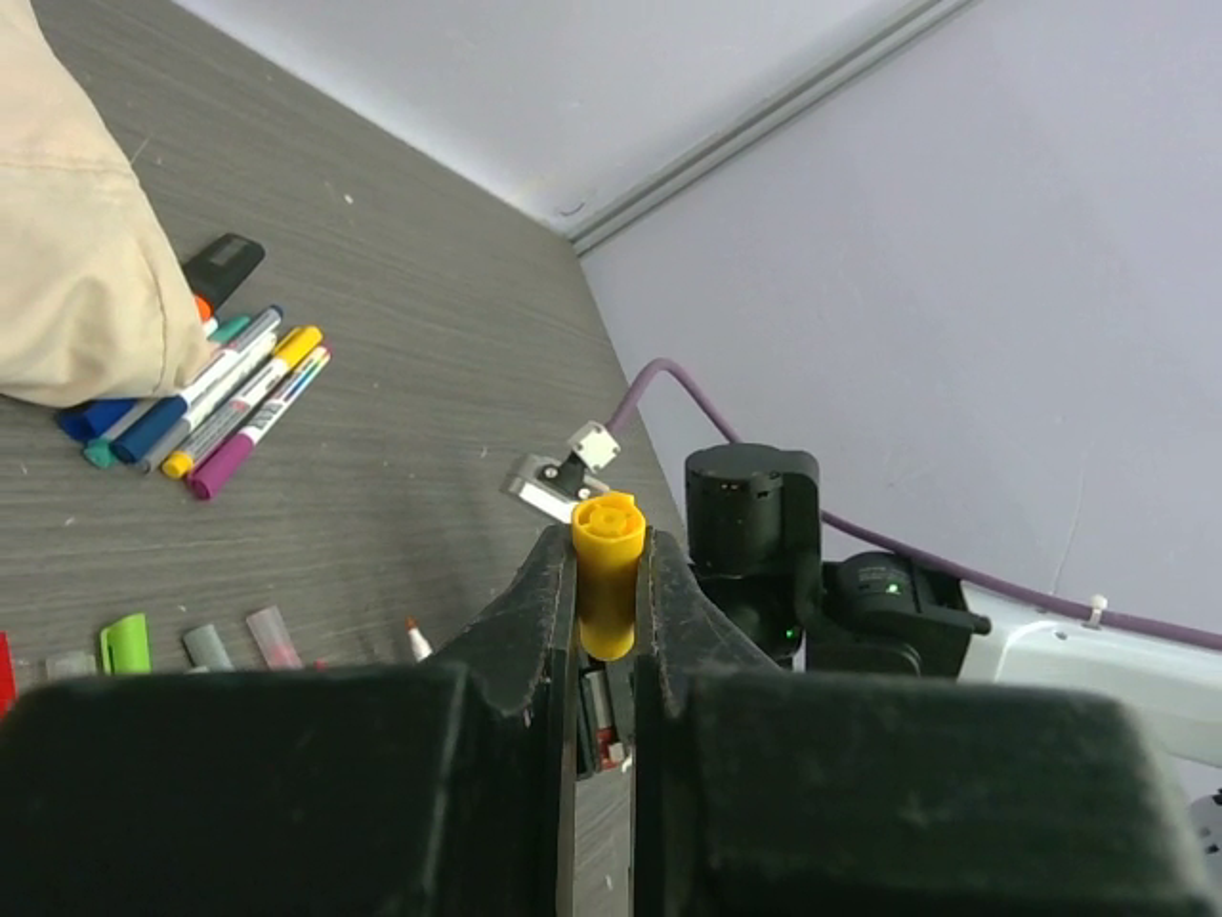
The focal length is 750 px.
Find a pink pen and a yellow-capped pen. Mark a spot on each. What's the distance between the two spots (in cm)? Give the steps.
Pink pen: pixel (205, 482), depth ~ 33.2 cm
Yellow-capped pen: pixel (608, 524), depth ~ 12.6 cm
Gap in the image plane ~ 18.1 cm
Depth gap = 33.2 - 12.6 = 20.6 cm
Straight-line distance = sqrt(gap in the image plane**2 + depth gap**2) = sqrt(18.1**2 + 20.6**2) = 27.4 cm
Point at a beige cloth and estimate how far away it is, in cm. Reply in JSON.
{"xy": [100, 316], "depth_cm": 28.3}
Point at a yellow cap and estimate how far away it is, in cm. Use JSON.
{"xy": [302, 339], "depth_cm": 42.4}
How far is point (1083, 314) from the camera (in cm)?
71.5
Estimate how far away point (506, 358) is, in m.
0.647
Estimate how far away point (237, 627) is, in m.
0.326
